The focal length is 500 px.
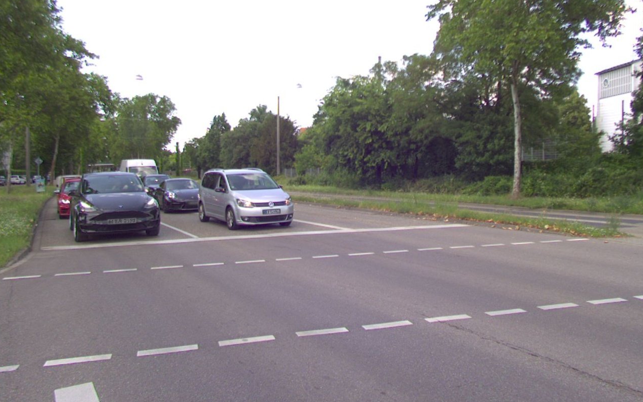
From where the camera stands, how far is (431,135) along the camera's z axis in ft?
118

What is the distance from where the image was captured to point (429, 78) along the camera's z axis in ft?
102

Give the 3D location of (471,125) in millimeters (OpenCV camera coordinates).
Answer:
(8961, -4387, 29944)

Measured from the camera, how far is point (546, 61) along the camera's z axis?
24.6m

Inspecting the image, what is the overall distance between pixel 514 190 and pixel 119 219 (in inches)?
804

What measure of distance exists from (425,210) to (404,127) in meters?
18.3

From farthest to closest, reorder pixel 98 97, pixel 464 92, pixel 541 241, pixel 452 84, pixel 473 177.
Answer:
pixel 98 97 → pixel 473 177 → pixel 452 84 → pixel 464 92 → pixel 541 241

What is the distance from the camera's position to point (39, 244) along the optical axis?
38.8ft

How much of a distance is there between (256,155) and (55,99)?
30.6 meters

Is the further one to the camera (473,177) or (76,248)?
(473,177)

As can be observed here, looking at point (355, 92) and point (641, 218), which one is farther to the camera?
point (355, 92)

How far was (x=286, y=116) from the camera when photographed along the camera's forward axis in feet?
235

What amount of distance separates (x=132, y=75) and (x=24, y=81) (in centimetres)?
690

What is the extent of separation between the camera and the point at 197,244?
11.0 meters

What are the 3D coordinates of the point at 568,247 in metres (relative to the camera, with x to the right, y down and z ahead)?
(4.69, 0.85, 9.65)

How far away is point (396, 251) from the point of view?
952 cm

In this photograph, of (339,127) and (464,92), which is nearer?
(464,92)

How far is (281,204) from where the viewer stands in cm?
1337

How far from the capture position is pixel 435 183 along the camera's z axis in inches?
1287

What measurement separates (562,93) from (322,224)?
1730 cm

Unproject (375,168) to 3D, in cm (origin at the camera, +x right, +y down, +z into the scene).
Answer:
(449, -264, 4163)

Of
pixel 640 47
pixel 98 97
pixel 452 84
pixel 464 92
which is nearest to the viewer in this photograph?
pixel 640 47

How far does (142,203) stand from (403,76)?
22.7 m
